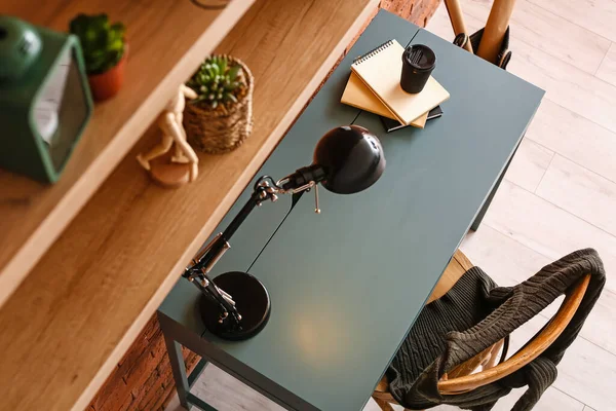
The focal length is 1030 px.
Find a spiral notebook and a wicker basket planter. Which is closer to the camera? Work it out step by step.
Spiral notebook: at (389, 83), depth ≈ 245.1 cm
Wicker basket planter: at (221, 121), depth ≈ 158.3 cm
Compare the depths: 158.3 < 245.1
Closer: wicker basket planter
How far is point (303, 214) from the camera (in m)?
2.306
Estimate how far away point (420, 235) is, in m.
2.294
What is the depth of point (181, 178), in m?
1.614
